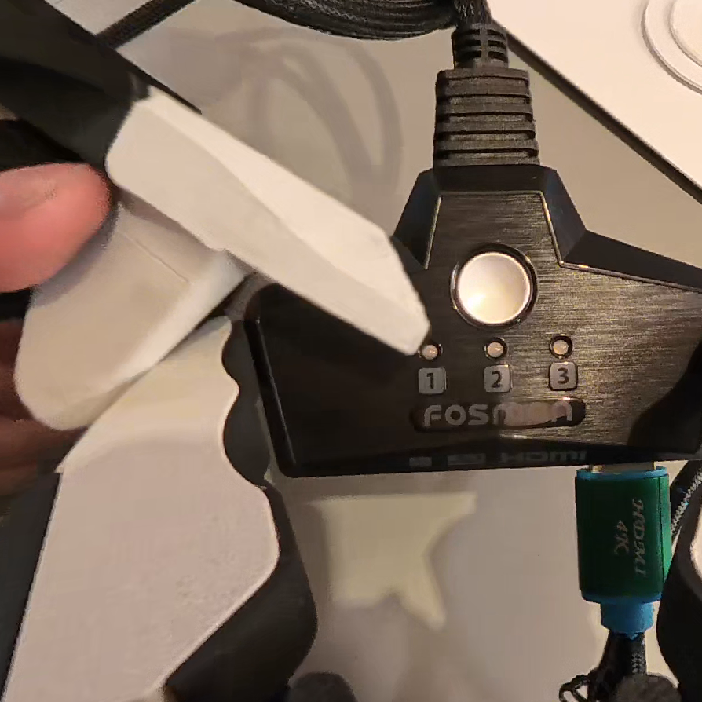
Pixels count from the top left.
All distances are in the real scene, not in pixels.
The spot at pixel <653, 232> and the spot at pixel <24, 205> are 21.8 cm apart.
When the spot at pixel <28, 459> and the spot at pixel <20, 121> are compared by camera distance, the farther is the spot at pixel <28, 459>.
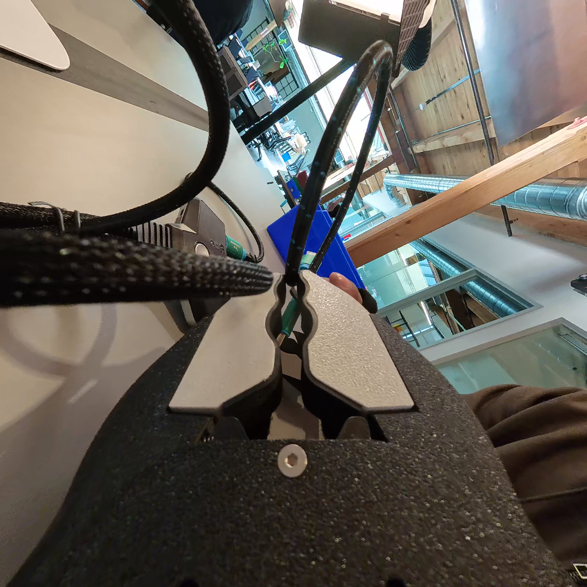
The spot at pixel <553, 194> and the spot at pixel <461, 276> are 137.4 cm apart.
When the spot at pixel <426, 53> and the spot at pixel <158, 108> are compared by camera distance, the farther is the spot at pixel <426, 53>.
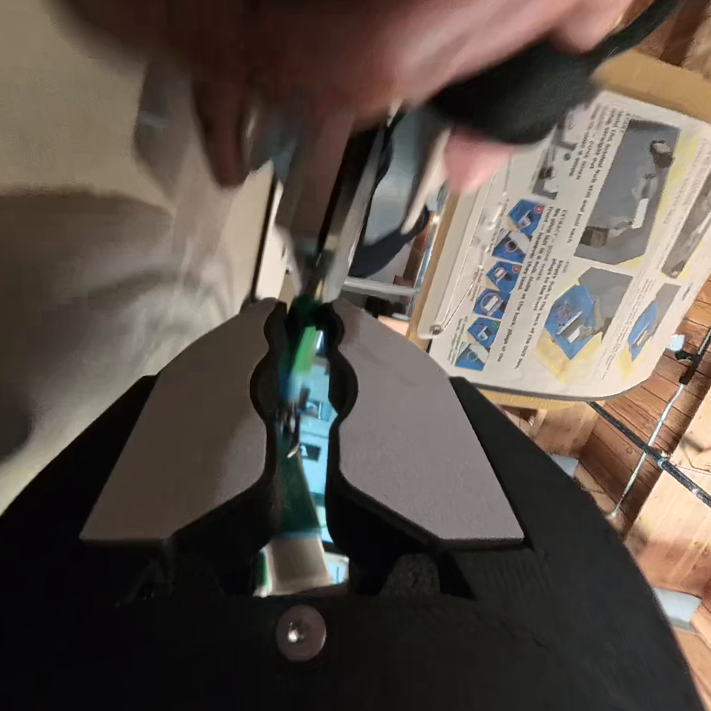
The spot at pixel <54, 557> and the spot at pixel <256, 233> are 23.0 cm apart.
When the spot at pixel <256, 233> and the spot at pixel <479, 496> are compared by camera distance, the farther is the spot at pixel <256, 233>.
